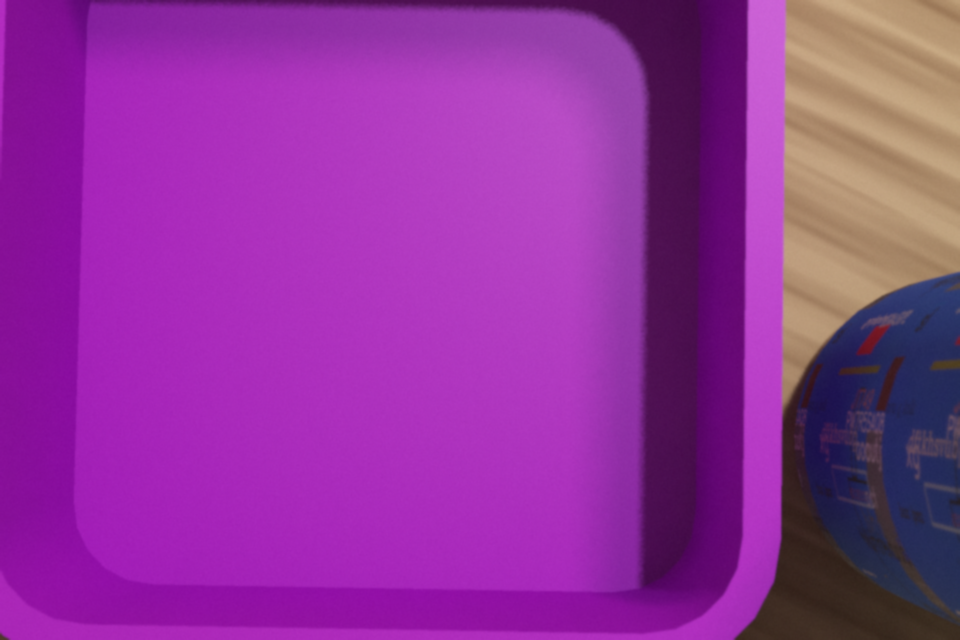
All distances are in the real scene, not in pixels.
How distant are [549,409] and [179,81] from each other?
10.3cm

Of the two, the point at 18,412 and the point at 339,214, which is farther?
the point at 339,214

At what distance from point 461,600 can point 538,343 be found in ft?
0.183

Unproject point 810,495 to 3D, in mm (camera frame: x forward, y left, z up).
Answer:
(331, -66, -35)

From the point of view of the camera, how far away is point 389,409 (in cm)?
34.2

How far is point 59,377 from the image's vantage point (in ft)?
1.073

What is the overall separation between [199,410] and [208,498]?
0.018 m

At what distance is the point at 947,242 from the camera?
34.7 centimetres

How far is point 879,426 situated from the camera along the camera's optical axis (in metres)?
0.270

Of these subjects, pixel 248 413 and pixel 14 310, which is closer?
pixel 14 310

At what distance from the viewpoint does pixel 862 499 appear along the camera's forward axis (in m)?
0.285

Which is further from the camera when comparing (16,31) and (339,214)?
(339,214)

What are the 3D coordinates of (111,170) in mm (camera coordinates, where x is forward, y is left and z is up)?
(344, 76, 31)

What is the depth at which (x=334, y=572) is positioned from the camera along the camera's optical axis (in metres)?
0.340

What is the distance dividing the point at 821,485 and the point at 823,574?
0.034 meters

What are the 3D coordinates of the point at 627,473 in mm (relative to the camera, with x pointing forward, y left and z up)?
(342, -30, -32)

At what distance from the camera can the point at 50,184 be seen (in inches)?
12.50

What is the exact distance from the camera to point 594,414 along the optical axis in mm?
342

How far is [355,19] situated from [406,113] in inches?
0.88

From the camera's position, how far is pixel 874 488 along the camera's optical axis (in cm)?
27.4

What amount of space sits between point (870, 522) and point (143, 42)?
6.93 inches
